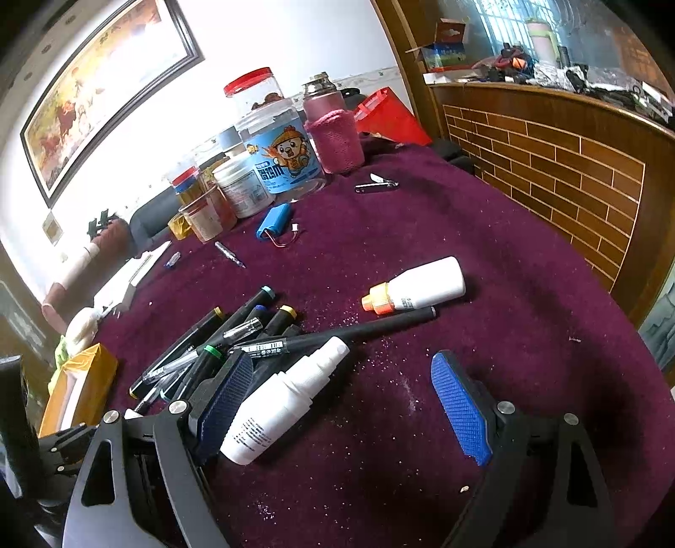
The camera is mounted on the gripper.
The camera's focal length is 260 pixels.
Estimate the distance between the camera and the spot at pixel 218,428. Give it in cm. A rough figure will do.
8

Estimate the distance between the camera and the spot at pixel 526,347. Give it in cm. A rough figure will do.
12

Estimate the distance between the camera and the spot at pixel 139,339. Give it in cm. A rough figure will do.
28

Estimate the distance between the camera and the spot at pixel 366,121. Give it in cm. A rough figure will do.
90

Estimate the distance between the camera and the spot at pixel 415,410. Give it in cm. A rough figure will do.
13

